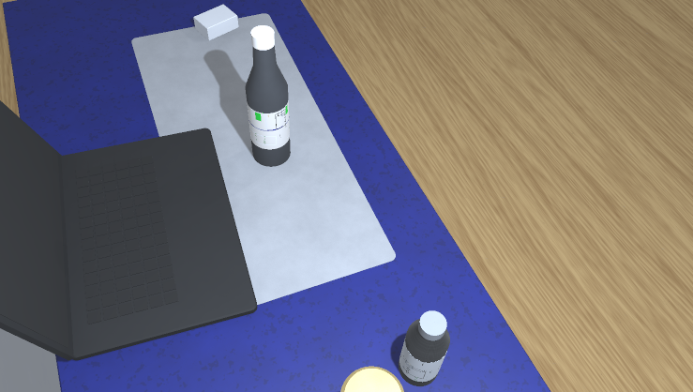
From the point at x=211, y=63 to the box at x=216, y=22 it is 88 mm.
The image puts the laptop at x=90, y=233 at a depth of 844 mm.
Given the point at x=46, y=304 and the box at x=216, y=22, the farther one from the lens is the box at x=216, y=22.
The camera depth at the bottle at x=267, y=102 is 846 mm.
In camera coordinates, the point at x=551, y=109 has a depth of 2222 mm.
From where the picture was taken, the point at x=366, y=17 is about 2516 mm away.
